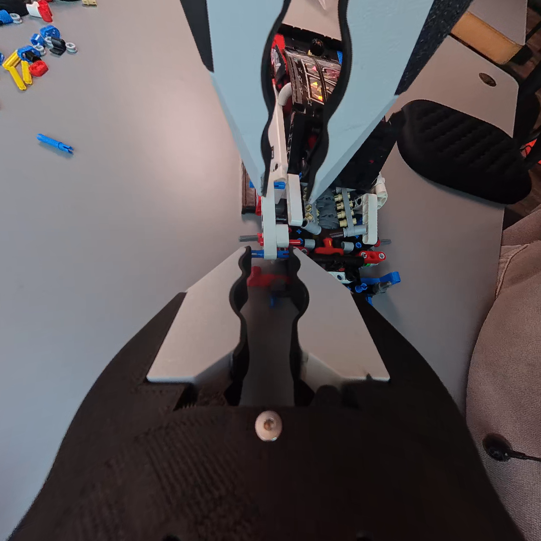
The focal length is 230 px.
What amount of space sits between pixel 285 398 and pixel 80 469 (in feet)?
0.405

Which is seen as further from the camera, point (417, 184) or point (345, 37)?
point (417, 184)

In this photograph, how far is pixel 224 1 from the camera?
7.1cm

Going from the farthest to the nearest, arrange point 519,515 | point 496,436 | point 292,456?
1. point 496,436
2. point 519,515
3. point 292,456

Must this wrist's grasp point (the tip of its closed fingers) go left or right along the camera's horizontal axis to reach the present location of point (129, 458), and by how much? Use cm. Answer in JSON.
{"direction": "left", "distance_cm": 2.8}

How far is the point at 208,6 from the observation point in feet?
0.237

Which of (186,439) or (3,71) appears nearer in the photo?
(186,439)

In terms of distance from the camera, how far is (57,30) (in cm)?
20.9

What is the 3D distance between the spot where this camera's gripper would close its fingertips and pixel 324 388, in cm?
10.4

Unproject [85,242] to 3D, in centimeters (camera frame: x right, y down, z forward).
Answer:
(-12.7, -1.9, 15.6)

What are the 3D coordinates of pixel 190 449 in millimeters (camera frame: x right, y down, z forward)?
(-16, 37, 46)

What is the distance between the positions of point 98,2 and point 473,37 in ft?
2.020

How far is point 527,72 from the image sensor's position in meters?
2.334

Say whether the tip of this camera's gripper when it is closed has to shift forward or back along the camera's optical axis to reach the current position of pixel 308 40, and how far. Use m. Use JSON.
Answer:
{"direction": "forward", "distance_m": 0.068}

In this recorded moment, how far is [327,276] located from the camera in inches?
4.15

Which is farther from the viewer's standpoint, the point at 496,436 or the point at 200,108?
the point at 200,108

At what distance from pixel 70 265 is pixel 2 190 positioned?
0.239ft

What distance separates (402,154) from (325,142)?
226 mm

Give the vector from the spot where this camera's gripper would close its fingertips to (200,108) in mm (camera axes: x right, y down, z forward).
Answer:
(-69, -145, 71)

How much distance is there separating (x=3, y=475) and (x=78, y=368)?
0.051 meters

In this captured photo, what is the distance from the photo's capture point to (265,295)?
0.173m

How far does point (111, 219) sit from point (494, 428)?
304 mm

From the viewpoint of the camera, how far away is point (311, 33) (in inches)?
8.60

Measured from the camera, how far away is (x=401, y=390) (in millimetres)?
61

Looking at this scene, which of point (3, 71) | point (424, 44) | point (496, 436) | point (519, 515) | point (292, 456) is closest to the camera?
point (292, 456)

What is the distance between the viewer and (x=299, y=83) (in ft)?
0.525

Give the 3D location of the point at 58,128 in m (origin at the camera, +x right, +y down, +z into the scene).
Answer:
(-0.169, -0.113, 0.181)
